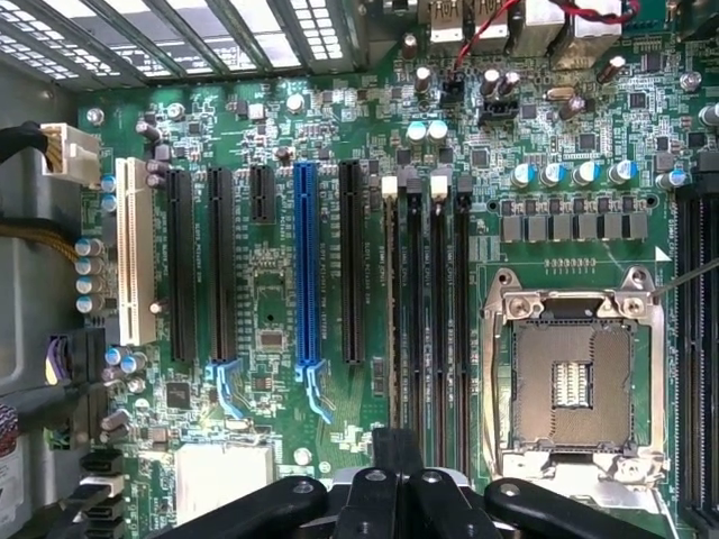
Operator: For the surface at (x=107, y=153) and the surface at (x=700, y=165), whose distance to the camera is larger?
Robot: The surface at (x=107, y=153).
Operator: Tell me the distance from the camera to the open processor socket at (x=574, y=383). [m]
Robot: 0.194 meters.
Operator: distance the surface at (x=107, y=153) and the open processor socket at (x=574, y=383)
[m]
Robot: 0.245 meters.
